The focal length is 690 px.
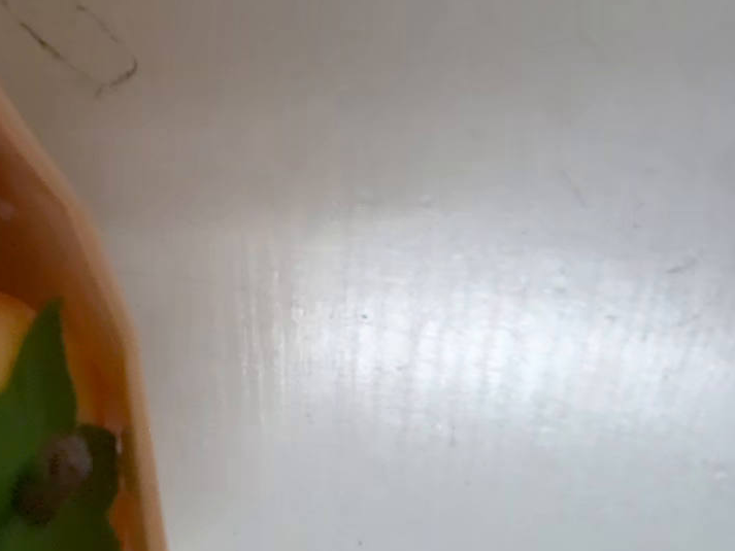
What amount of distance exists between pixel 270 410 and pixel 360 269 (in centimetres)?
3.9

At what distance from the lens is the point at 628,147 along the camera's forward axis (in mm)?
134

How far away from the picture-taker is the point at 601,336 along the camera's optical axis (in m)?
0.15

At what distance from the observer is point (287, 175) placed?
0.14 metres

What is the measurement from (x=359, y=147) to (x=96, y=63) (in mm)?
54

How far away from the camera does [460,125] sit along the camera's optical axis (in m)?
0.13

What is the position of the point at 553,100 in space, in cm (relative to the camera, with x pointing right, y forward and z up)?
(2.9, 13.2, 2.7)

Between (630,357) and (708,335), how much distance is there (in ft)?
0.04

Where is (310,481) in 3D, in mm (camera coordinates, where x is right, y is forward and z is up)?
(-14, 167, -46)

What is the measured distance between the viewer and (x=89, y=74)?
13.1cm

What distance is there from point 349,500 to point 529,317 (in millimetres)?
58

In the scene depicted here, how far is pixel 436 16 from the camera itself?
0.13m

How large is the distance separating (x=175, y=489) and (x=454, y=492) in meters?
0.07

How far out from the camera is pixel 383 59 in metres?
0.13

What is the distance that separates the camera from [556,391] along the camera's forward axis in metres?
0.15

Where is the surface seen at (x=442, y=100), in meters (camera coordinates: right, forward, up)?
(0.011, 0.132, 0.029)

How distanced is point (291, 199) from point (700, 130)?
0.07 metres

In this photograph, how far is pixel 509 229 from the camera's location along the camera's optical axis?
0.461 feet
